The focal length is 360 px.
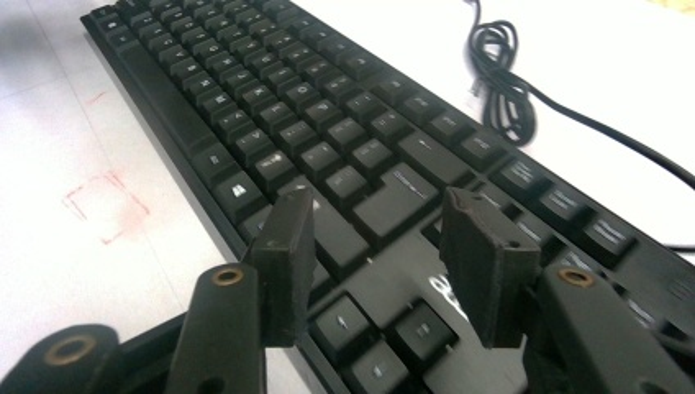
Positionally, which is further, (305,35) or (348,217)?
(305,35)

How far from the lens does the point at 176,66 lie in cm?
21.2

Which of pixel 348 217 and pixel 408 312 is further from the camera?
pixel 348 217

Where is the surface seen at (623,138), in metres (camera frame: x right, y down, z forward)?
(0.102, -0.022, 0.129)

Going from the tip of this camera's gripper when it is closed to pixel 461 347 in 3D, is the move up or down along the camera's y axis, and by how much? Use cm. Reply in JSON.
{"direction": "down", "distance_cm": 4.1}

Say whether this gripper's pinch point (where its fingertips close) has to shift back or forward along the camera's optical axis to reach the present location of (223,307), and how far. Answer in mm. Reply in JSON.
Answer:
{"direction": "back", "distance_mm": 52}

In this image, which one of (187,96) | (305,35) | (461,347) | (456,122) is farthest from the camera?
(305,35)

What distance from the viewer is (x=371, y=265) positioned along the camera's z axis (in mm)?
135

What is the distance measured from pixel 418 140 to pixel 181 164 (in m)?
0.114

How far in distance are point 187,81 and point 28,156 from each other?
9.8cm

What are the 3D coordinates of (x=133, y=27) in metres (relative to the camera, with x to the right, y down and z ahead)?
(-0.147, -0.118, 0.244)

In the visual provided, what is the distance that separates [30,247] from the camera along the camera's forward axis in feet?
0.536

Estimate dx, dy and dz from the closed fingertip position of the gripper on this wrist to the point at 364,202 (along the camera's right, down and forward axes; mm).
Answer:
(-1, -6, 34)

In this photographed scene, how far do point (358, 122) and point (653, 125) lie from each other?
0.168m

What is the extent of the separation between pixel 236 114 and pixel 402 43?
0.137m

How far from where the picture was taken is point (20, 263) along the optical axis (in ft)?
0.519

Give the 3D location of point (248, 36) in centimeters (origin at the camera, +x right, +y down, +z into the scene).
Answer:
(-6.2, -10.2, 22.4)

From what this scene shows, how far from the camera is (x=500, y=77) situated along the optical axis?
20.5cm

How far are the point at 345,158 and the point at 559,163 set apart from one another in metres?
0.113

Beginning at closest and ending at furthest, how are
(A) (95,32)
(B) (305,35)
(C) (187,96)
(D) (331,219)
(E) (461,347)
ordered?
(E) (461,347) < (D) (331,219) < (C) (187,96) < (B) (305,35) < (A) (95,32)

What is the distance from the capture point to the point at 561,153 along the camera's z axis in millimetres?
187

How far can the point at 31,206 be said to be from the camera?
0.582 feet

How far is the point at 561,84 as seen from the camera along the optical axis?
0.729 ft

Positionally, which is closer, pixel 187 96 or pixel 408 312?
pixel 408 312

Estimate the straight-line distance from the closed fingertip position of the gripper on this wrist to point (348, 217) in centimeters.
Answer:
3.7

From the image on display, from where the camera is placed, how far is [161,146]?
0.653ft

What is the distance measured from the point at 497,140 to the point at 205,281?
0.143m
